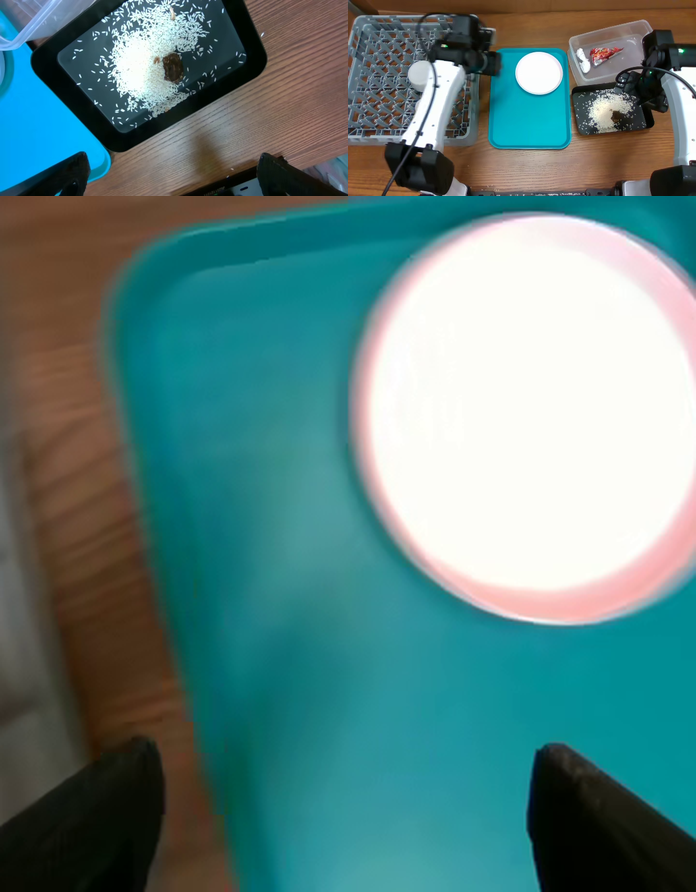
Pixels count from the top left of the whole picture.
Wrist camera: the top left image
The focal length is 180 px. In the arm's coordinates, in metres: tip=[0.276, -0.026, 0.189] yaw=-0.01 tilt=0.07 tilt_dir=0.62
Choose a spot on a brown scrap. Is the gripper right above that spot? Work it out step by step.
Brown scrap: pixel (173, 66)
Spot straight below the gripper: (165, 75)
Offset right in the picture ≈ 0.011 m
Offset up in the picture ≈ 0.014 m
Picture right, in the arm's axes = (cos(yaw), sin(yaw)) = (cos(-0.01), sin(-0.01)) = (1.000, -0.010)
Picture up, in the arm's axes = (-sin(yaw), cos(yaw)) = (0.010, 1.000)
Move = offset right * picture right + offset up * picture up = 0.011 * (1.000, -0.010) + 0.014 * (0.010, 1.000) = (0.011, 0.014) m
Goal = tip + move = (0.276, -0.026) + (0.011, 0.014) = (0.287, -0.012) m
Distance to move = sqrt(0.011^2 + 0.014^2) = 0.018 m
Lined up (within 0.02 m)? 0.018 < 0.02, so yes
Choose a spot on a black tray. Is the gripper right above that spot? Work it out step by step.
Black tray: pixel (64, 54)
Spot straight below the gripper: (165, 75)
Offset right in the picture ≈ -0.149 m
Offset up in the picture ≈ 0.028 m
Picture right, in the arm's axes = (cos(yaw), sin(yaw)) = (cos(-0.01), sin(-0.01)) = (1.000, -0.010)
Picture up, in the arm's axes = (-sin(yaw), cos(yaw)) = (0.010, 1.000)
Move = offset right * picture right + offset up * picture up = -0.149 * (1.000, -0.010) + 0.028 * (0.010, 1.000) = (-0.149, 0.029) m
Goal = tip + move = (0.276, -0.026) + (-0.149, 0.029) = (0.127, 0.003) m
Distance to move = sqrt((-0.149)^2 + 0.029^2) = 0.152 m
Lined up (within 0.02 m)? 0.152 >= 0.02, so no
